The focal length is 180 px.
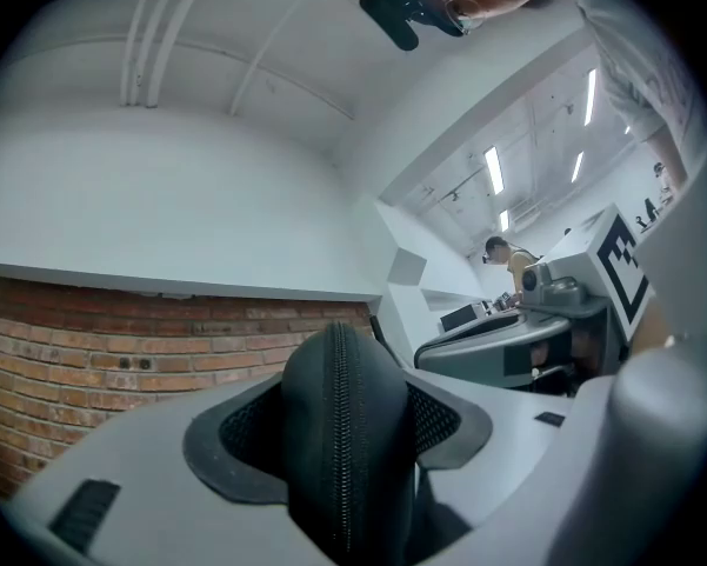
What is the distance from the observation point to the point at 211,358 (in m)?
0.44

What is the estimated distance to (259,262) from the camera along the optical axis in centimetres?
62.7

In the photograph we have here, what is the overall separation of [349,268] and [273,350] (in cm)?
56.8

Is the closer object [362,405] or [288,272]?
[362,405]

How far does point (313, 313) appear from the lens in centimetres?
80.1

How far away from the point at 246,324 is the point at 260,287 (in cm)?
14.9

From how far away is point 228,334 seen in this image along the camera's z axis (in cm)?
51.9

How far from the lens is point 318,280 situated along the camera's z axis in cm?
77.3

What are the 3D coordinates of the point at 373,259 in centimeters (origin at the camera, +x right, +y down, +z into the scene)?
(12.6, -14.8, 110.9)

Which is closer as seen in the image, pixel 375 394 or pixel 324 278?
pixel 375 394

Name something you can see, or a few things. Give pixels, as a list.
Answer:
- case (346, 455)

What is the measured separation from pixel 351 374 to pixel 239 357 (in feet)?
2.03

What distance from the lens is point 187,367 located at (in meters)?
0.38

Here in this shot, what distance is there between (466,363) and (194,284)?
667mm

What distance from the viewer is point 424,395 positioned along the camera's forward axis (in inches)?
2.91

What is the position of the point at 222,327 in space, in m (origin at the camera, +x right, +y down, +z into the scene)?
(-0.449, 0.155, 0.516)

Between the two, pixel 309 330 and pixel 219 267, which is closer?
pixel 219 267

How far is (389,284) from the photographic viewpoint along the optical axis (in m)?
1.06
